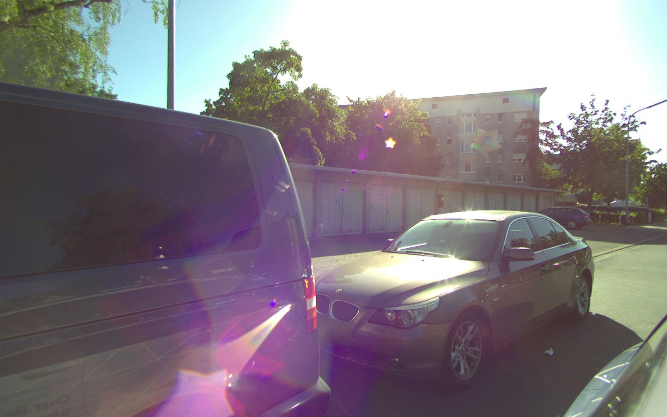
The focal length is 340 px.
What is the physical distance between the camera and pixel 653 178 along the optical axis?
4531 cm

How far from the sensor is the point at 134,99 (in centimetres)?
147

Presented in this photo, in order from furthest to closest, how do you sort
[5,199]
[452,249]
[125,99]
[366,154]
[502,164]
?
[502,164] → [366,154] → [452,249] → [125,99] → [5,199]

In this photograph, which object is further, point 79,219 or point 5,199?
point 79,219

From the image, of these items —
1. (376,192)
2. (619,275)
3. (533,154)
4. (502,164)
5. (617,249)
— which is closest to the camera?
(619,275)

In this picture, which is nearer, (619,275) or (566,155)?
(619,275)

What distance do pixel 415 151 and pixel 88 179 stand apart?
31.8 meters

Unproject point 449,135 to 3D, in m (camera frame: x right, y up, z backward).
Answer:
(17.20, 9.50, -49.39)

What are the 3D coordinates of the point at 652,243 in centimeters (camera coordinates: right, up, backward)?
(1322, -153, -1411)

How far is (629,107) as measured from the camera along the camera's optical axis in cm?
3028

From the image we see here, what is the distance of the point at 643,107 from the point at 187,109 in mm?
34398

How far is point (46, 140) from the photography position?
124cm

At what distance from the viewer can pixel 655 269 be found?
26.8 ft

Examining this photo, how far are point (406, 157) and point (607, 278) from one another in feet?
84.5

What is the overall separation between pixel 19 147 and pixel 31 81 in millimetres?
387

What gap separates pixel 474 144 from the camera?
4827 cm

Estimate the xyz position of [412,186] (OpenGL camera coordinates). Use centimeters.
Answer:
(436, 93, -1805)

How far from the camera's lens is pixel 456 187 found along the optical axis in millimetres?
20684

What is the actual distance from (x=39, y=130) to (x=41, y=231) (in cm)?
32

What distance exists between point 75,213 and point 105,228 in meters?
0.11

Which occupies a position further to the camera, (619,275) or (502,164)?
(502,164)

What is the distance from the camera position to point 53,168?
1.23 meters

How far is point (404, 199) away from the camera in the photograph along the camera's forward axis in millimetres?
17597
